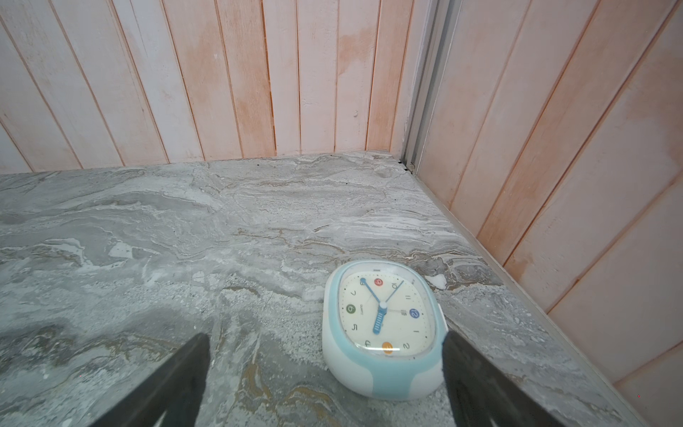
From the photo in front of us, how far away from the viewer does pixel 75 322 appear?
0.214 metres

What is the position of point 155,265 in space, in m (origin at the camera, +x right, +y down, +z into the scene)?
(-0.186, 0.059, 0.265)

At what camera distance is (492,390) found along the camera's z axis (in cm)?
6.7

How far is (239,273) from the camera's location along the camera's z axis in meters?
0.257

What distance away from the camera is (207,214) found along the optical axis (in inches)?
13.22

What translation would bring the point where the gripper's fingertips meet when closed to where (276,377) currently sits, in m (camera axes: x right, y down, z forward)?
(-0.036, 0.070, 0.088)

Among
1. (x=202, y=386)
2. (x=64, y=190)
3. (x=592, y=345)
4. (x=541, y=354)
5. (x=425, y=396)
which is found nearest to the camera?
(x=202, y=386)

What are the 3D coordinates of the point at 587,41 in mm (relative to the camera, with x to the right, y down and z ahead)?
(246, -146, 224)

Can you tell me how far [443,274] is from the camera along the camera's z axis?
25.8 centimetres

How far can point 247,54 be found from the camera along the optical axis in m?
0.392

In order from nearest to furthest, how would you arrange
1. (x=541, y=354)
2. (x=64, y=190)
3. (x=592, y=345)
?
(x=541, y=354), (x=592, y=345), (x=64, y=190)

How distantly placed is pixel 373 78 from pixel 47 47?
500 mm

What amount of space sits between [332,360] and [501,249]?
0.960 ft

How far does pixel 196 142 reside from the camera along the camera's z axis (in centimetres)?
44.7

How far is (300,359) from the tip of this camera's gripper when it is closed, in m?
0.119

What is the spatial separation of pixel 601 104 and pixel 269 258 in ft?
1.150

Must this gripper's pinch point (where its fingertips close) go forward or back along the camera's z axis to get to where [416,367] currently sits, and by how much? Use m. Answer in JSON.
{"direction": "forward", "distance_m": 0.063}

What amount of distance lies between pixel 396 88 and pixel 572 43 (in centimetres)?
25.1

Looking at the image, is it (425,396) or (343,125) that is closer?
(425,396)

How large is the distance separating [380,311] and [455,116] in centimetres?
34.8

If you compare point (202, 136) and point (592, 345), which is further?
point (202, 136)

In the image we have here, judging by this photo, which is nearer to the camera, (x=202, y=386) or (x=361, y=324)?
(x=202, y=386)

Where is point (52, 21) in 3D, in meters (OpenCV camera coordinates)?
(-0.380, -0.246, 0.334)

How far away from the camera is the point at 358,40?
1.330ft

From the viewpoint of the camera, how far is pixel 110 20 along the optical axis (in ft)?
1.128

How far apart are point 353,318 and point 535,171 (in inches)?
10.64

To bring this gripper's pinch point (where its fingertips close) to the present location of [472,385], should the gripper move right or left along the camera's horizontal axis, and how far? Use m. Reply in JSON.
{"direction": "right", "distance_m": 0.048}
